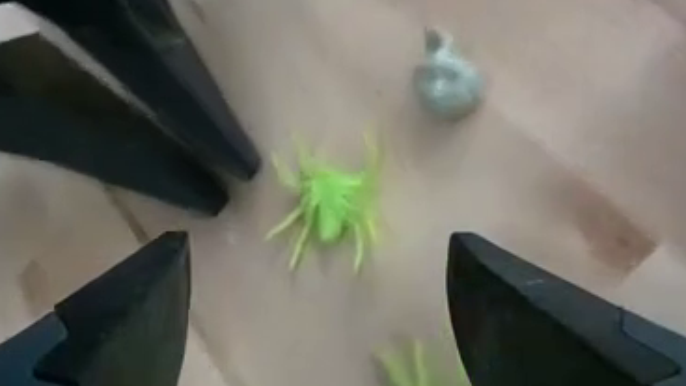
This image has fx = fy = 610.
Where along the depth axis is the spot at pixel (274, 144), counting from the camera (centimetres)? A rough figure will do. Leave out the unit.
15
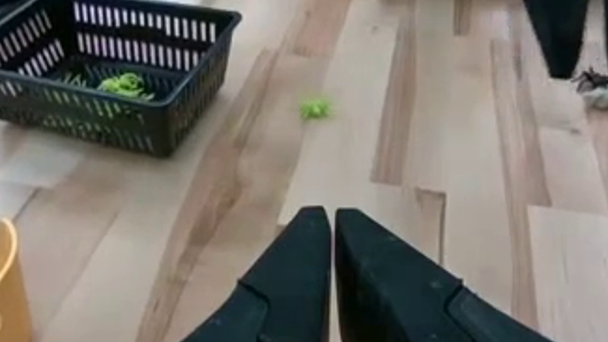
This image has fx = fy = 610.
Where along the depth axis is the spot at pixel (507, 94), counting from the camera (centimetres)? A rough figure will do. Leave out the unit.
42
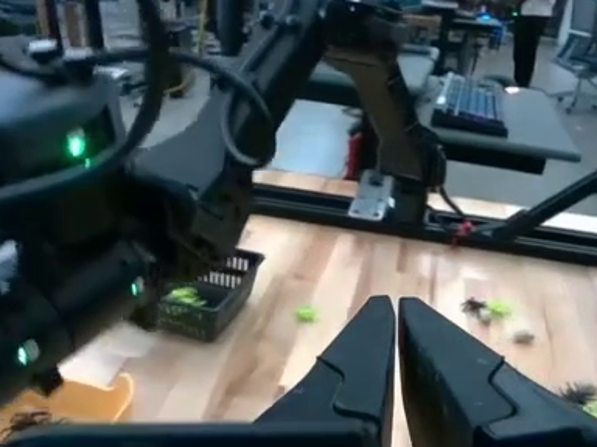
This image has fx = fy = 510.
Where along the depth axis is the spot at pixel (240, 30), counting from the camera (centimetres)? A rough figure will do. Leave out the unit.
109
